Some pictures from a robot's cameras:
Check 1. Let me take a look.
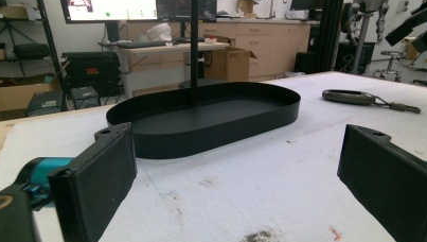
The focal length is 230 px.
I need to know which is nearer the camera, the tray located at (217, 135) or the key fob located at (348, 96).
the tray

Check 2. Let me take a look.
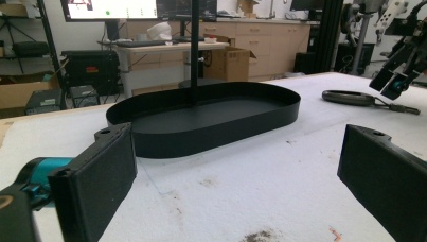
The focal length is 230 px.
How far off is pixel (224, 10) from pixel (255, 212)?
2930 mm

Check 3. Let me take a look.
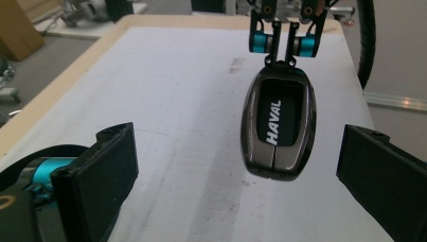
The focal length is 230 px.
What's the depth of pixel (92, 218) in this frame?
62 mm

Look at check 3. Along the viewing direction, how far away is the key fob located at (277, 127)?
133 mm

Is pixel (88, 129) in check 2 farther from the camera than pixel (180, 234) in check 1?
yep

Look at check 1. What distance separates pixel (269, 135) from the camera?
306 mm

